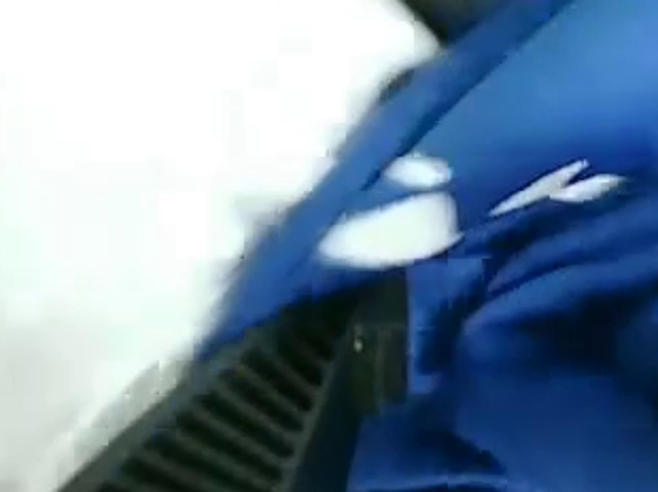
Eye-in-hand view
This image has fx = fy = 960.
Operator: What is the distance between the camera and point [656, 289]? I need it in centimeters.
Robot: 11.4
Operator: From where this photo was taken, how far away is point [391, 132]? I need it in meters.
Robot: 0.111
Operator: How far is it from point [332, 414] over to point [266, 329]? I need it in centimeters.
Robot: 1.3
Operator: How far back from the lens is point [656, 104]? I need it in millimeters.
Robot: 101
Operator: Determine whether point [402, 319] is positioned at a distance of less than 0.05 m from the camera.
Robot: No.
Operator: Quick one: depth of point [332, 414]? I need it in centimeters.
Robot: 11.0
